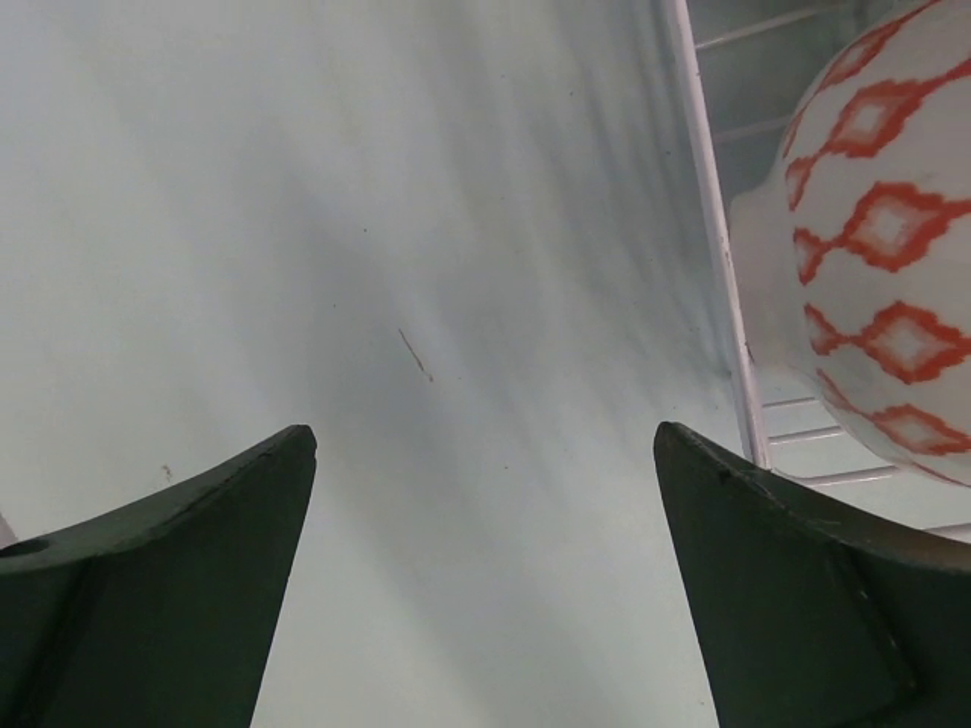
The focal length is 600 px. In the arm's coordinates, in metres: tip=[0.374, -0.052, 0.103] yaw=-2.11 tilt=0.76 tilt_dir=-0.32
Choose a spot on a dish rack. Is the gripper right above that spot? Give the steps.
Dish rack: pixel (780, 405)
Where the gripper would land: (523, 376)
Gap right in the picture ~ 0.093 m
Gap up in the picture ~ -0.009 m
Picture right, in the arm's axes = (cos(yaw), sin(yaw)) = (cos(-2.11), sin(-2.11)) = (-0.513, -0.858)
Picture up, in the arm's axes = (-sin(yaw), cos(yaw)) = (0.858, -0.513)
Move = gap right * picture right + gap up * picture up = 0.093 * (-0.513, -0.858) + (-0.009) * (0.858, -0.513) = (-0.055, -0.075) m
Goal = tip + move = (0.374, -0.052) + (-0.055, -0.075) = (0.319, -0.127) m
Distance to move = sqrt((-0.055)**2 + (-0.075)**2) = 0.093 m
Lined up (within 0.02 m)? 0.093 >= 0.02, so no
